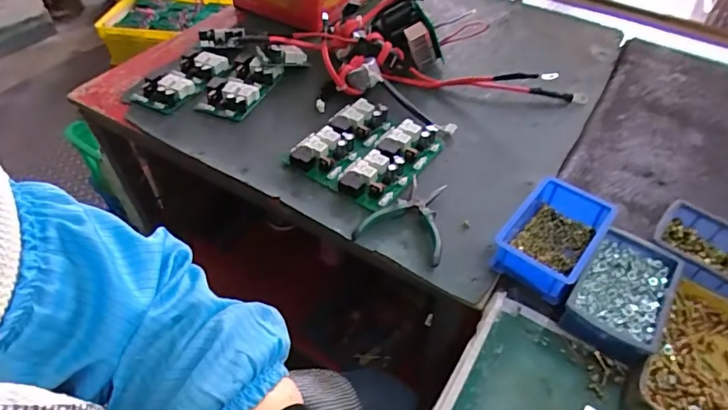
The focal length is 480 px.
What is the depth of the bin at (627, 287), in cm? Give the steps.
Edges: (652, 243), (598, 349)
True size across the line of sight: about 13.6 cm
Apparent size = sqrt((652 - 598)^2 + (349 - 243)^2) = 119 px
Depth = focal length * true size / apparent size = 480 * 13.6 / 119 = 54.9 cm
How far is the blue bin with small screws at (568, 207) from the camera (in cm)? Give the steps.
Edges: (579, 188), (521, 281)
True size across the line of sight: about 13.8 cm
Apparent size = sqrt((579 - 521)^2 + (281 - 188)^2) = 110 px
Depth = focal length * true size / apparent size = 480 * 13.8 / 110 = 60.2 cm
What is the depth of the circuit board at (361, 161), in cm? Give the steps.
Edges: (286, 162), (456, 127)
True size across the line of sight: about 26.8 cm
Apparent size = sqrt((456 - 286)^2 + (162 - 127)^2) = 174 px
Depth = focal length * true size / apparent size = 480 * 26.8 / 174 = 73.9 cm
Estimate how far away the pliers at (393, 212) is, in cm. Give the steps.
Edges: (354, 229), (441, 259)
True size across the line of sight: about 12.4 cm
Apparent size = sqrt((441 - 354)^2 + (259 - 229)^2) = 92 px
Depth = focal length * true size / apparent size = 480 * 12.4 / 92 = 64.7 cm
